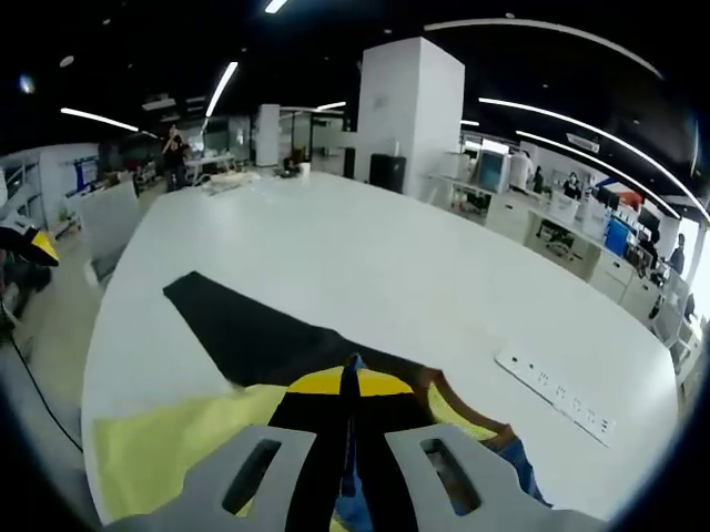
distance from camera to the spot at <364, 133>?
Approximately 285 cm.
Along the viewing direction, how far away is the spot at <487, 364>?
Looks like 27 cm.
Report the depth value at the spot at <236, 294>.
The camera is 37 cm from the spot at <236, 294>.
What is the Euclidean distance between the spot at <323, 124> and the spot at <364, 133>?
My estimate is 394 cm.
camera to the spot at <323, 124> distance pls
I'd estimate 589 cm.
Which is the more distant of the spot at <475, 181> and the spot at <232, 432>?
My answer is the spot at <475, 181>.
